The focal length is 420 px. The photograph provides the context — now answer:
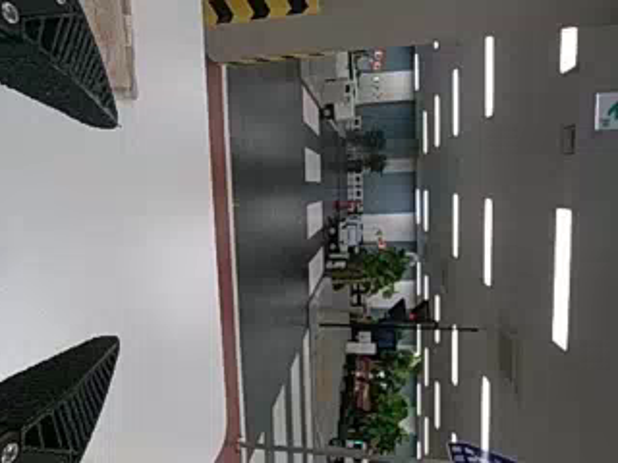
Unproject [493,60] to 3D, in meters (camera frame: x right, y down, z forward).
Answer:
(2.534, -2.360, 5.897)

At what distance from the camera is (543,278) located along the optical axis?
171.70 inches

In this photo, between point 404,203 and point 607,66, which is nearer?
point 607,66

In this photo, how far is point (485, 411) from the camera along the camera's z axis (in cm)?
655.1

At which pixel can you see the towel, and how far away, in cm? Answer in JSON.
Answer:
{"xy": [122, 49], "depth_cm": 39.3}

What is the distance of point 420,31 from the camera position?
8.127 feet

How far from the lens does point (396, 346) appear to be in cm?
1330.1

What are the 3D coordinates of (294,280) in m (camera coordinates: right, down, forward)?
(-0.207, 0.670, 5.712)

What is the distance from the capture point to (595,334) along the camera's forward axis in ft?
11.071

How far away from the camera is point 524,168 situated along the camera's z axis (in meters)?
4.818

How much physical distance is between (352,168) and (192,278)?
12181 mm

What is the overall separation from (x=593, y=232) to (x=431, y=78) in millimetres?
8428

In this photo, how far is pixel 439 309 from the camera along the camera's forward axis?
10.900 metres

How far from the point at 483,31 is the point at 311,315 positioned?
5.231 meters

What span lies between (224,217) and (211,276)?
2.482m

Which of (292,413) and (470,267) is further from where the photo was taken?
(470,267)

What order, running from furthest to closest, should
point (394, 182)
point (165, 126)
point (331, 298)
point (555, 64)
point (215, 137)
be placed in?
point (394, 182) → point (331, 298) → point (555, 64) → point (215, 137) → point (165, 126)

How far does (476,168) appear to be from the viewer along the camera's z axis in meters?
7.013
